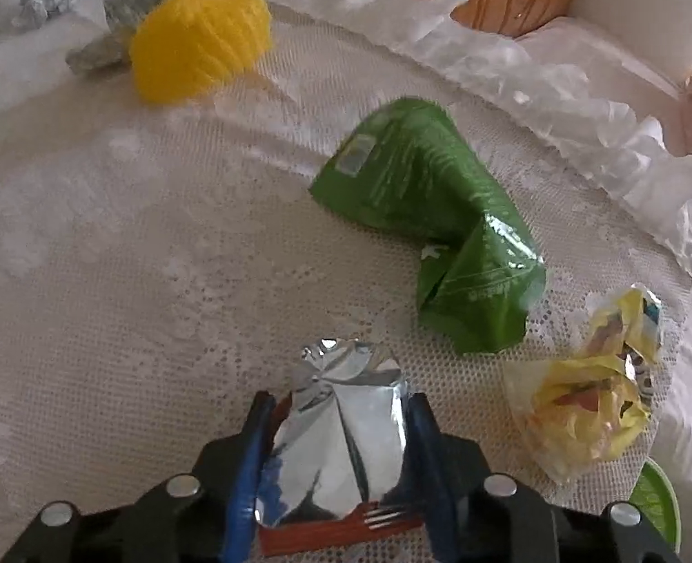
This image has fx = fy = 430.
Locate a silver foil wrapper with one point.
column 339, row 444
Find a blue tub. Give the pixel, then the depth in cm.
not in view
